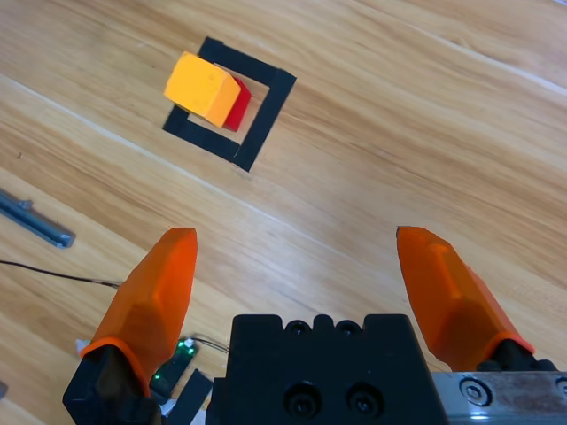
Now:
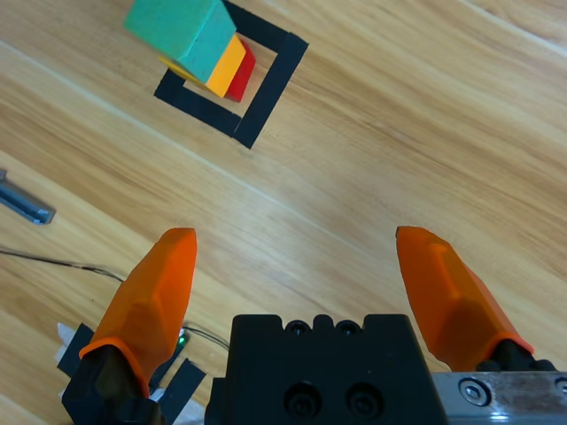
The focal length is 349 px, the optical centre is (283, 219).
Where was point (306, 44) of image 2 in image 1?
[295, 78]
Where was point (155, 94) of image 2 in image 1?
[163, 127]
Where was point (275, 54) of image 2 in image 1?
[268, 88]
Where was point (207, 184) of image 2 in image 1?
[211, 205]
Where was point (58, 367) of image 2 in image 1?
hidden
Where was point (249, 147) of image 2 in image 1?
[247, 170]
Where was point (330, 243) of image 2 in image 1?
[324, 254]
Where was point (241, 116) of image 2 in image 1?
[239, 143]
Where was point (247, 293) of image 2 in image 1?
[250, 304]
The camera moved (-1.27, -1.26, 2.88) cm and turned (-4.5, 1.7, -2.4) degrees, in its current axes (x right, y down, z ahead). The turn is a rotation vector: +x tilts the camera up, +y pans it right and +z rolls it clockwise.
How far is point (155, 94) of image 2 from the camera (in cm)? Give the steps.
In image 1: (163, 127)
Lens distortion: small
Corrected for the turn = (163, 127) rotated by (4.5, -1.7, 2.4) degrees = (153, 90)
Parallax in y = 90 - 94 = -4 px, too small to triangulate
Depth ~ 31.3 cm
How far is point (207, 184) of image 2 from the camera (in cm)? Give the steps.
In image 1: (211, 205)
Lens distortion: small
Corrected for the turn = (211, 205) rotated by (4.5, -1.7, 2.4) degrees = (201, 174)
Parallax in y = 174 - 184 = -10 px
Pixels from centre = 174 - 219 = -45 px
Depth = (focal length * move down - pixels from centre * move ahead) / parallax = (349 * (-1.26) - (-45) * 2.88) / (-10) = (-439.74 - (-129.6)) / (-10) = -310.14 / (-10) = 31.0 cm
